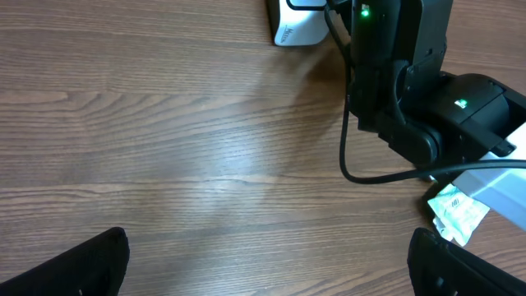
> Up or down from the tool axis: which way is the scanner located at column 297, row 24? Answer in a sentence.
You'd move up.
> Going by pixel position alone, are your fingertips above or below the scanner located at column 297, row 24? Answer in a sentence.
The fingertips appear below the scanner located at column 297, row 24 in the picture.
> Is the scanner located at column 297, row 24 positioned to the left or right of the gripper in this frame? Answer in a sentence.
I'd say right.
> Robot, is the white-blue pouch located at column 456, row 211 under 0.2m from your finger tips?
No
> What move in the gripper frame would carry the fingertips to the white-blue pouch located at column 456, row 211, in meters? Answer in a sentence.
Move 0.296m right, 0.194m down and 0.253m forward.
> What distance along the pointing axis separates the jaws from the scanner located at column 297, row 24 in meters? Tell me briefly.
Roughly 0.368m.
